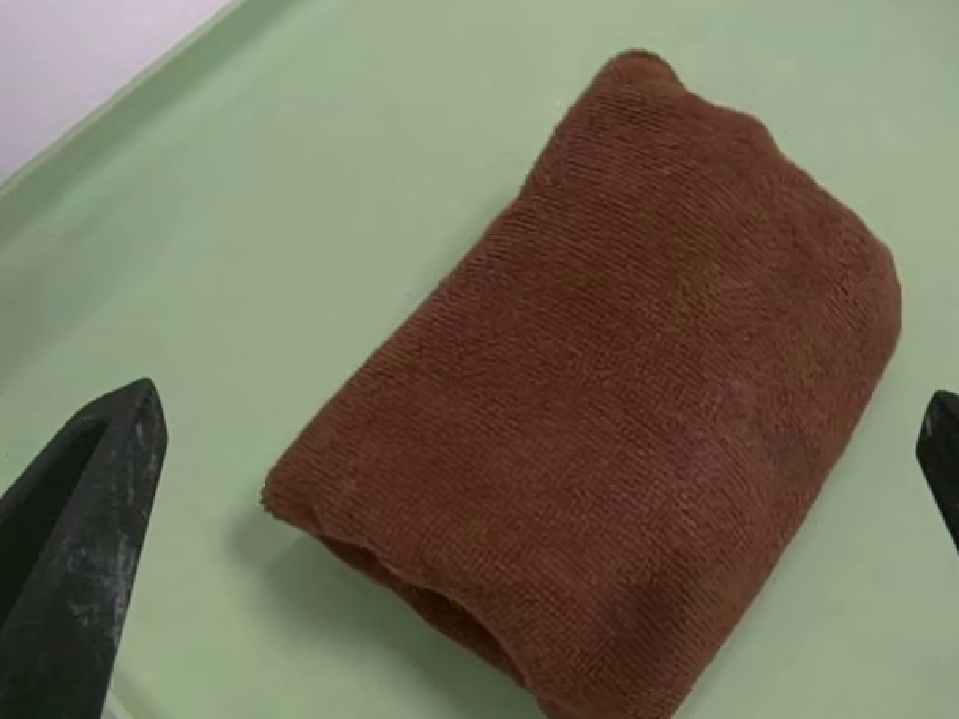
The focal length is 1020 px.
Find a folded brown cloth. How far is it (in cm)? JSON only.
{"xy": [593, 400], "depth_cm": 17.8}
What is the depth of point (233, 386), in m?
0.253
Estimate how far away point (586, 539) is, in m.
0.173
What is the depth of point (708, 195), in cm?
18.6
